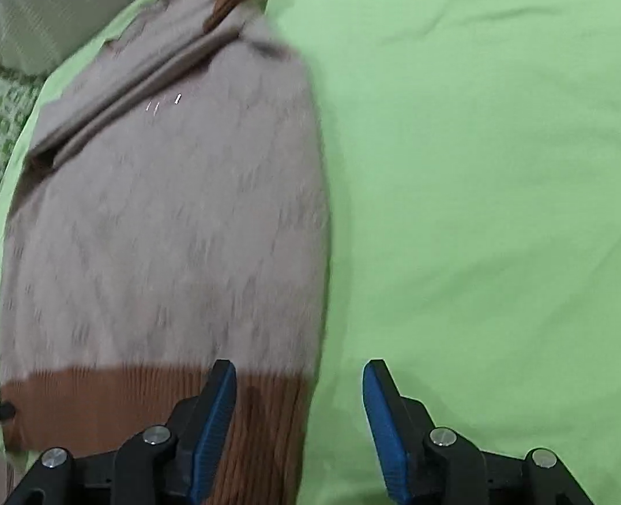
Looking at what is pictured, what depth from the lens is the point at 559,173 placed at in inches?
5.54

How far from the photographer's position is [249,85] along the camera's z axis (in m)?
0.262

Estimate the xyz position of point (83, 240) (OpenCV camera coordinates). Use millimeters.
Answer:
(-209, -15, 281)

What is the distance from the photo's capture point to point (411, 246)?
0.163 m

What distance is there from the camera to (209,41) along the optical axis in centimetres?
29.7

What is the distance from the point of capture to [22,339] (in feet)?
0.896

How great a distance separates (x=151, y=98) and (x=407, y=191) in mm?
293

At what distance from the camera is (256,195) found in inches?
8.37

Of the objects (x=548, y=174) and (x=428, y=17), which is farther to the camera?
(x=428, y=17)

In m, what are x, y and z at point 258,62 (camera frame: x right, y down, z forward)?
(-0.042, -0.161, 0.267)

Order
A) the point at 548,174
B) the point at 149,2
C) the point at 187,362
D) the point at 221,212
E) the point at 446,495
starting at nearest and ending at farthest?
the point at 446,495
the point at 548,174
the point at 187,362
the point at 221,212
the point at 149,2

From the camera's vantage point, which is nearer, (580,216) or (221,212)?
(580,216)

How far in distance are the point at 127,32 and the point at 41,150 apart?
229 millimetres

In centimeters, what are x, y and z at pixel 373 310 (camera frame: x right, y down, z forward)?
(2.9, 2.7, 16.2)

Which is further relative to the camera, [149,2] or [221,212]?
[149,2]

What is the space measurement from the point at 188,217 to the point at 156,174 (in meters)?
0.069

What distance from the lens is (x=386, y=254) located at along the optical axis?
168 millimetres

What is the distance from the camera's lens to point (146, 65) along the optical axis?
12.52 inches

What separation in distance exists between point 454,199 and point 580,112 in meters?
0.095

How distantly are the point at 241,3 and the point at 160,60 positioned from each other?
103 millimetres

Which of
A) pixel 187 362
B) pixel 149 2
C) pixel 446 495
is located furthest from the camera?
pixel 149 2

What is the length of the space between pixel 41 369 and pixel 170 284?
0.182 m

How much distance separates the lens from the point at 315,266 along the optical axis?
178 mm
